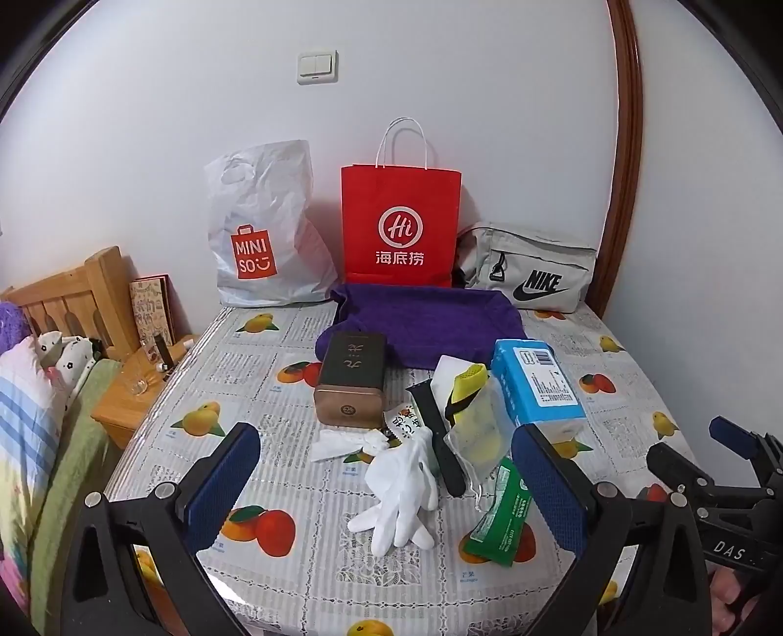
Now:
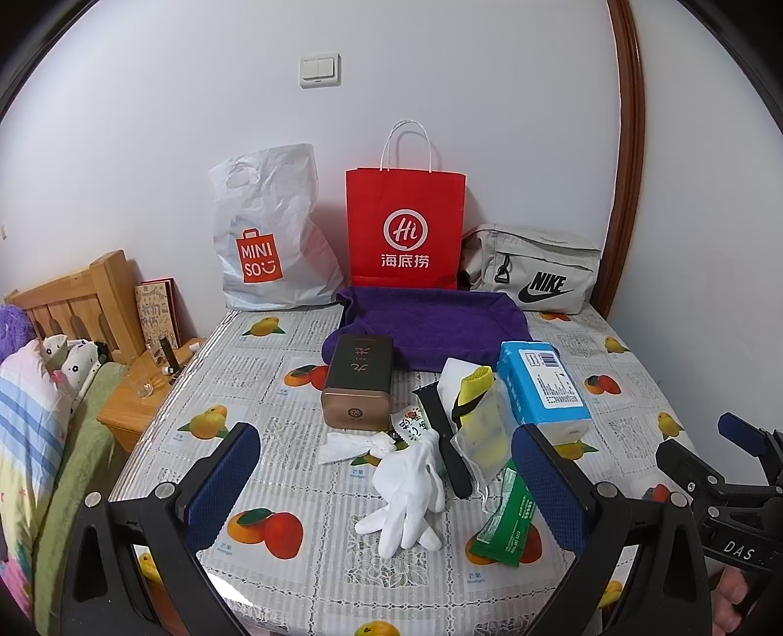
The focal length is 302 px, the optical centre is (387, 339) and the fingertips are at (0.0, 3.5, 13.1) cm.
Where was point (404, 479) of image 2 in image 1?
[397, 477]
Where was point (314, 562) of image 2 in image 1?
[307, 560]
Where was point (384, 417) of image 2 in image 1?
[377, 414]
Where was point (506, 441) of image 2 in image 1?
[500, 439]
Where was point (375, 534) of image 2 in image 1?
[367, 532]
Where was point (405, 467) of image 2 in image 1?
[398, 465]
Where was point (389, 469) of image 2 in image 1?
[382, 467]
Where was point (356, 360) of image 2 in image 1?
[349, 357]
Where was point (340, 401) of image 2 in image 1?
[333, 398]
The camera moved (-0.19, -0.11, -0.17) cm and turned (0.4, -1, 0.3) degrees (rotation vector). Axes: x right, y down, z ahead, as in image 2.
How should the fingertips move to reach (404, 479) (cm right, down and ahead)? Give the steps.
Match in image 1: (397, 477)
Lens distortion: small
Without the rotation = (397, 477) rotated by (-0.4, 1, -0.3) degrees = (403, 480)
Parallax in x = 403 - 404 = -1 px, too small to triangulate
Depth by eye ≈ 26.9 cm
Right of the camera ≈ 1.7 cm
Down from the camera ≈ 13.5 cm
From the fingertips = (right, down, depth) - fingertips = (1.7, 13.5, 26.9) - (0.0, 3.5, 13.1) = (1.7, 10.0, 13.8) cm
Between the fingers? no
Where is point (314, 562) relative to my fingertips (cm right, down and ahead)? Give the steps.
Match in image 1: (307, 560)
Lens distortion: too large to triangulate
Depth by eye ≈ 22.5 cm
Right of the camera ≈ -6.9 cm
Down from the camera ≈ 21.4 cm
From the fingertips = (right, down, depth) - fingertips = (-6.9, 21.4, 22.5) - (0.0, 3.5, 13.1) = (-6.9, 17.9, 9.4) cm
Between the fingers? no
